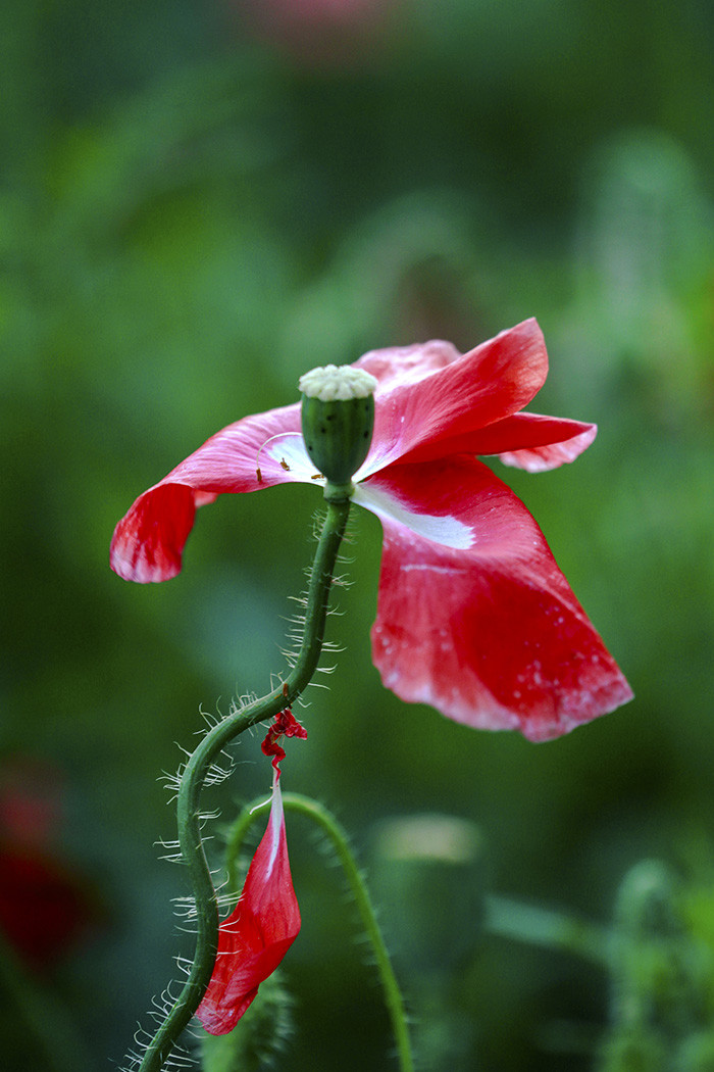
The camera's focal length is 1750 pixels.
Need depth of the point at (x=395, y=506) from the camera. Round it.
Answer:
25 centimeters
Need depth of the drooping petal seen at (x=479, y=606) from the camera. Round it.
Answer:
23 centimeters
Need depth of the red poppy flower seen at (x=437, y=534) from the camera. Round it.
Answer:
24 centimeters
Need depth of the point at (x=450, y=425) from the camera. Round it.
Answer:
24 centimeters
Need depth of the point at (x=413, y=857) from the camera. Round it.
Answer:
34 centimeters
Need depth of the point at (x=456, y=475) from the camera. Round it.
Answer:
25 centimeters
